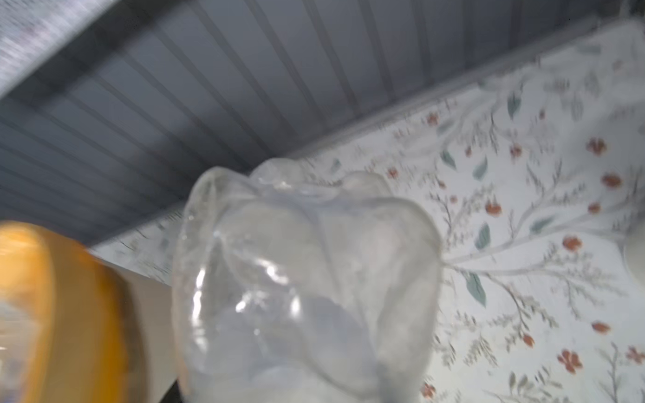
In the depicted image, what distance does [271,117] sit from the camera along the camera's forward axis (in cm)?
49.8

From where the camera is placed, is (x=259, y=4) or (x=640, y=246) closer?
(x=640, y=246)

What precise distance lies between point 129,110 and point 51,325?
35.8 centimetres

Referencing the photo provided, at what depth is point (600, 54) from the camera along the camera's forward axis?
0.413m

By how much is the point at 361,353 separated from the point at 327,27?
39.6 centimetres

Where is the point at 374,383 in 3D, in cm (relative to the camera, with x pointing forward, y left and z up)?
(7.4, -1.1, -3.9)

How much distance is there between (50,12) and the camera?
21.5cm

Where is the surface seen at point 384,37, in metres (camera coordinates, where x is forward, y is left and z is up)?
(0.422, -0.078, 0.202)

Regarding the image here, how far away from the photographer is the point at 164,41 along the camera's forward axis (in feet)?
1.193

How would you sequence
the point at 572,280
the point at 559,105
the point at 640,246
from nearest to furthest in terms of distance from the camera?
the point at 640,246, the point at 572,280, the point at 559,105

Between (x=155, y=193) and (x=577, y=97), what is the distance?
67.9 cm

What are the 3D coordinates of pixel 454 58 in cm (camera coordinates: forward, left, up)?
(47.2, -18.6, 19.3)

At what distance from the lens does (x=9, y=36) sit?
224mm

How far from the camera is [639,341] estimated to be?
11.91 inches

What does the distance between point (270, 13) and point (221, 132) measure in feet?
0.666

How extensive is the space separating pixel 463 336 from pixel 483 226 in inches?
4.65

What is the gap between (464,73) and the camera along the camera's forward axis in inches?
19.22

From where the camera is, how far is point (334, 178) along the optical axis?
492 millimetres

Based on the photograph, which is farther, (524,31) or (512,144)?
(524,31)

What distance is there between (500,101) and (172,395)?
1.580ft

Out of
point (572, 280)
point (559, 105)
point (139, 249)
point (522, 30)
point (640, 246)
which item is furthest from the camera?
point (139, 249)

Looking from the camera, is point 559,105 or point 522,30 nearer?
point 559,105

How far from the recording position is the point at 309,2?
36.3 centimetres
